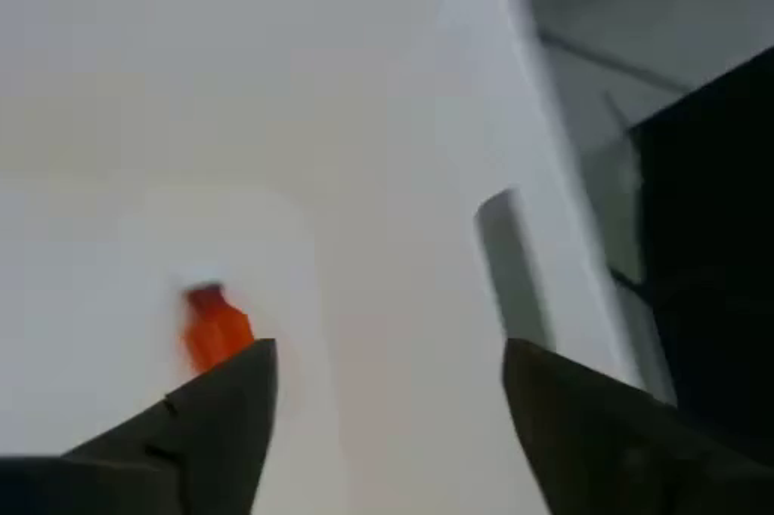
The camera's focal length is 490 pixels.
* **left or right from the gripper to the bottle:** left
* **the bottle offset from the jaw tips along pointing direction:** 20.5 cm
